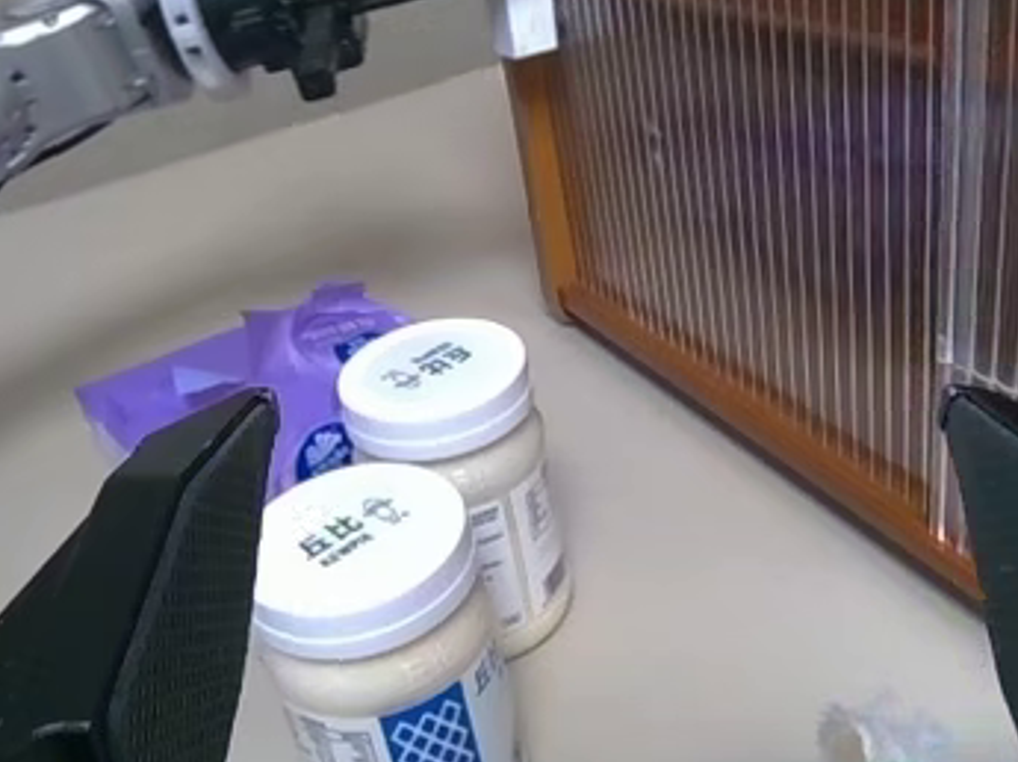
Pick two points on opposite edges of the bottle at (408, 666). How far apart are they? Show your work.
True size ~ 5.1 cm
Edge pixels: (285, 700), (493, 643)
Size in the image = sqrt((493 - 285)**2 + (700 - 643)**2) = 216 px
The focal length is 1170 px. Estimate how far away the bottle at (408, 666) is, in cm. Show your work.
Distance = focal length * true size / size in the image = 1170 * 5.1 / 216 = 27.6 cm
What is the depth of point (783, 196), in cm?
36.1
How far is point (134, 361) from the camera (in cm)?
55.6
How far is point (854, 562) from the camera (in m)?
0.371
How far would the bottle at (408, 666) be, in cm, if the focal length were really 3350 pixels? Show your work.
Distance = focal length * true size / size in the image = 3350 * 5.1 / 216 = 79.1 cm
